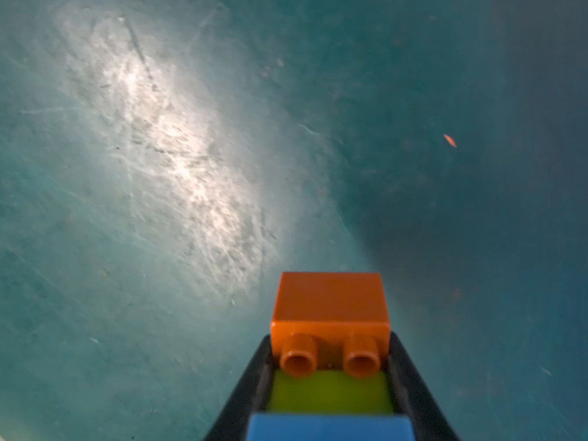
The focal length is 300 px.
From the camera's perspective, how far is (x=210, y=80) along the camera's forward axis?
0.12 metres

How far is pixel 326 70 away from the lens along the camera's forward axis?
0.12 meters

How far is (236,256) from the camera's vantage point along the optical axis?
0.506 ft

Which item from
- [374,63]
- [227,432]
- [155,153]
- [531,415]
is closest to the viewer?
[227,432]

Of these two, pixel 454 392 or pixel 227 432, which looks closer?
pixel 227 432

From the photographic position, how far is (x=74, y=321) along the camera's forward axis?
0.17m

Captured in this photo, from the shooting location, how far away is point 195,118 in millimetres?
131

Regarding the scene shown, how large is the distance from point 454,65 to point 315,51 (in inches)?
2.32

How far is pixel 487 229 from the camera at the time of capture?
13.9 cm

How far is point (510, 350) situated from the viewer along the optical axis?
164 mm

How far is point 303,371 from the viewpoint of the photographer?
0.08 metres

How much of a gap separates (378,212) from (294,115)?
0.06 m

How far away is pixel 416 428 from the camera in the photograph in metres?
0.07

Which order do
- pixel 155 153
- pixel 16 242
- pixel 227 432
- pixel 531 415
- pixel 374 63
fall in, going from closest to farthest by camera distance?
pixel 227 432, pixel 374 63, pixel 155 153, pixel 16 242, pixel 531 415

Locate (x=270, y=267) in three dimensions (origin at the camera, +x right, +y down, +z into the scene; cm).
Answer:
(-1.1, 2.1, 15.5)

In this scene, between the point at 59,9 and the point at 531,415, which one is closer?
the point at 59,9

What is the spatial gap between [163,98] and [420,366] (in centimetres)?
18.7

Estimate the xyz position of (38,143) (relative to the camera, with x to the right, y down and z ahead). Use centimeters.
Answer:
(-11.3, -3.3, 14.0)

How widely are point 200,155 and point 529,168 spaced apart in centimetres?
15.3

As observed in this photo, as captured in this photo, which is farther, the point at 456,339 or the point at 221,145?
the point at 456,339

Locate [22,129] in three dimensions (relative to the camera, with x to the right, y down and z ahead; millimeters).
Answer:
(-118, -38, 139)

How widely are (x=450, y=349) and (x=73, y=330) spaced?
0.685 ft
